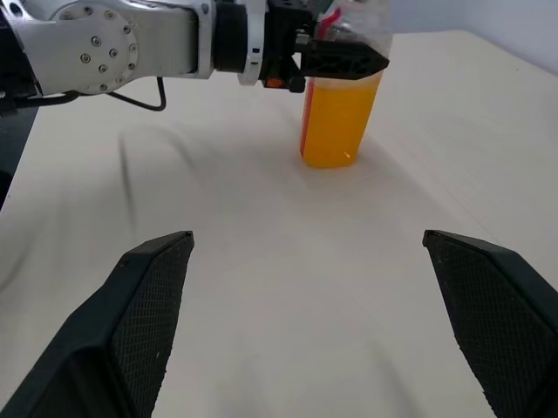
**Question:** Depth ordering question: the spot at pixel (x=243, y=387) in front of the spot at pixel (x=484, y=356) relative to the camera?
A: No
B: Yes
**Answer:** A

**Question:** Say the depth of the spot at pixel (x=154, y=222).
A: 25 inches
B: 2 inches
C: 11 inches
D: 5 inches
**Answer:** C

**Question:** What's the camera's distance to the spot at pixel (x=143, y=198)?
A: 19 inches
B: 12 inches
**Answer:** B

